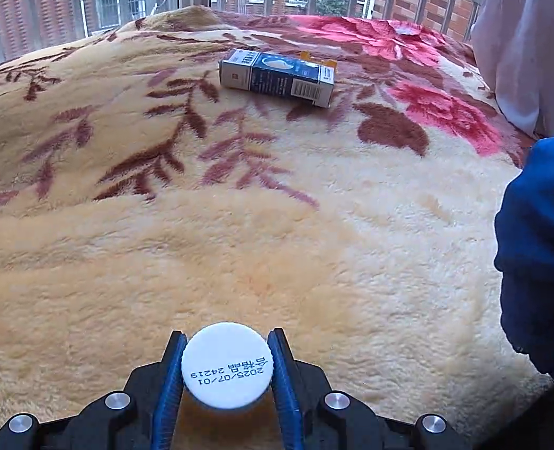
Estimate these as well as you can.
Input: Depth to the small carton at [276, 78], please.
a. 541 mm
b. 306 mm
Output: b
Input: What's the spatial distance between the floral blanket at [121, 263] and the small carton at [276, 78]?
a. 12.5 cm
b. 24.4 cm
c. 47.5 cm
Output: b
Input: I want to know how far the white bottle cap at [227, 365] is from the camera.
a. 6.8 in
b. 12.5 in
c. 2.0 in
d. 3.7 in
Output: d
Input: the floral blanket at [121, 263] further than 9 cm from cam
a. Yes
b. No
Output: a
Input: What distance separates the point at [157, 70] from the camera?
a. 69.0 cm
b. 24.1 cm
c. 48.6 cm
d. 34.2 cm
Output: d
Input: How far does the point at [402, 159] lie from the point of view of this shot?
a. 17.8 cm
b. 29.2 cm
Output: b
